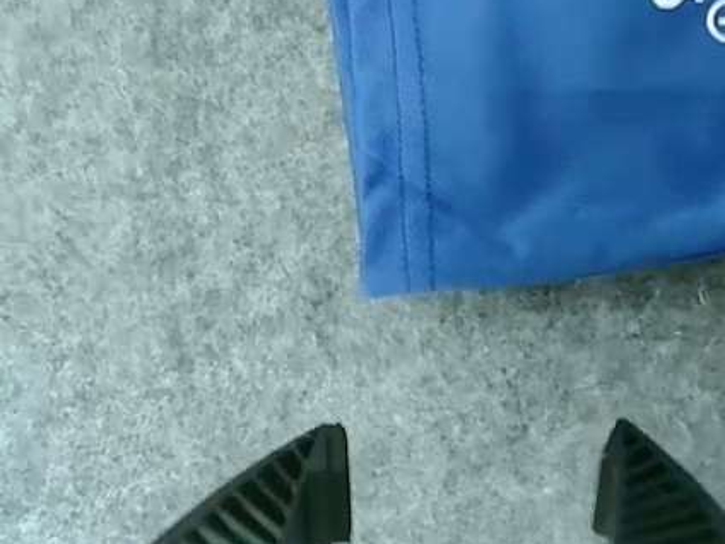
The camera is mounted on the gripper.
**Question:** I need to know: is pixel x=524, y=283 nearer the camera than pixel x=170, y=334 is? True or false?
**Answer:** True.

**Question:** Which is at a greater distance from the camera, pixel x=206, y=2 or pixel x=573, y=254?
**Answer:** Pixel x=206, y=2.

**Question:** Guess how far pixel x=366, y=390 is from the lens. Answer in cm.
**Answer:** ~21.6 centimetres.

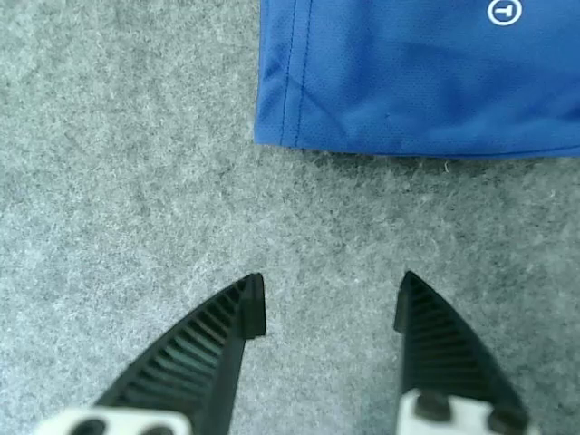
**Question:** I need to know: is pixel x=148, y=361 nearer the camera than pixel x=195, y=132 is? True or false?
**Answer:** True.

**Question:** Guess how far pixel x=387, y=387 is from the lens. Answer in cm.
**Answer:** ~20.1 centimetres.

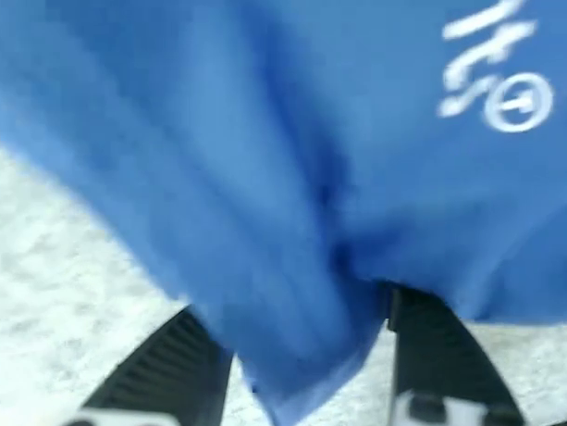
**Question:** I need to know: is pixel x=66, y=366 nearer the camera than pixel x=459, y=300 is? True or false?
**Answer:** False.

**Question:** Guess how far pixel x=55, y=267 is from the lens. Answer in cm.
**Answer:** ~11.6 centimetres.

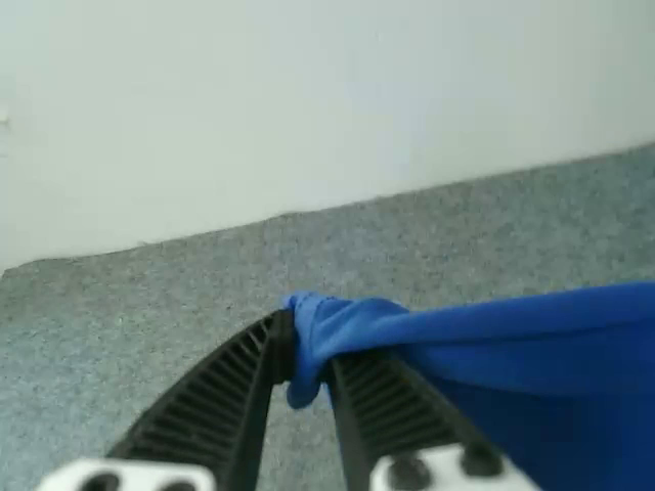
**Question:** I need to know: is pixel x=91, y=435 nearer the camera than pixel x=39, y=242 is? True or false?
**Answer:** True.

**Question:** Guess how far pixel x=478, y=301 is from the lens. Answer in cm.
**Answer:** ~40.9 centimetres.

